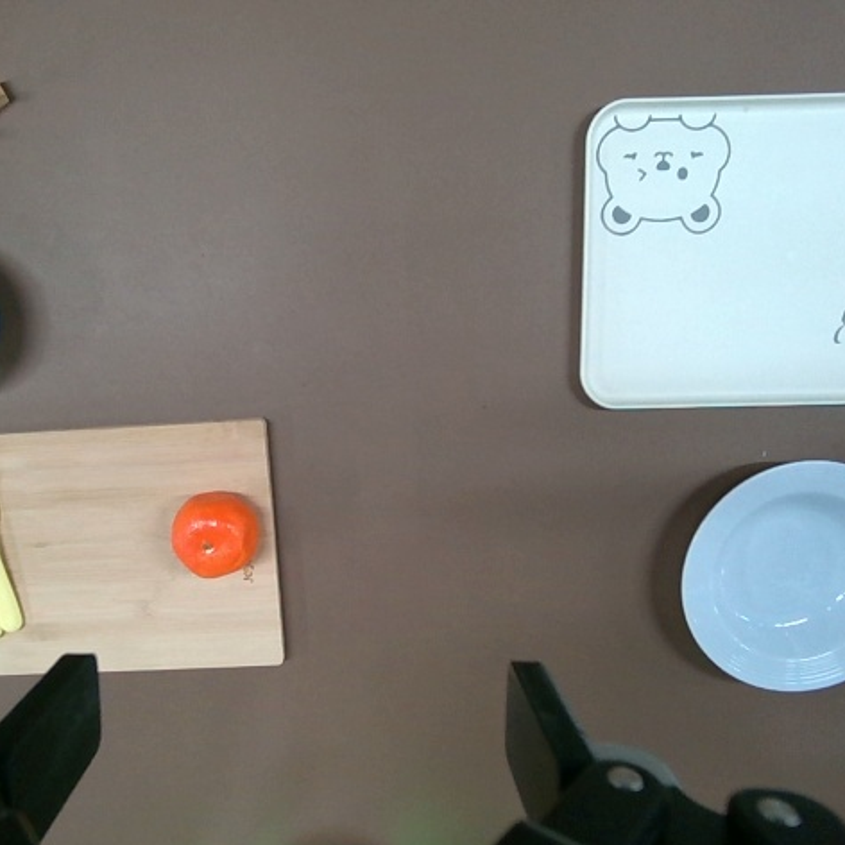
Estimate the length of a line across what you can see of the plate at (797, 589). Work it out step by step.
Real span ~ 22.0 cm
Opposite edges: (798, 462), (798, 690)
Apparent span = 690 - 462 = 228 px
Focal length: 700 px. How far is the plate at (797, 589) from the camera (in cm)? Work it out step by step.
Distance from the camera = focal length * real span / apparent span = 700 * 22.0 / 228 = 67.5 cm
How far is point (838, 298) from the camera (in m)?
0.617
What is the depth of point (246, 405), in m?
0.644
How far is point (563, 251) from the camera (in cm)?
61.8
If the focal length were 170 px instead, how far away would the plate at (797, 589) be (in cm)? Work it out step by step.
Distance from the camera = focal length * real span / apparent span = 170 * 22.0 / 228 = 16.4 cm
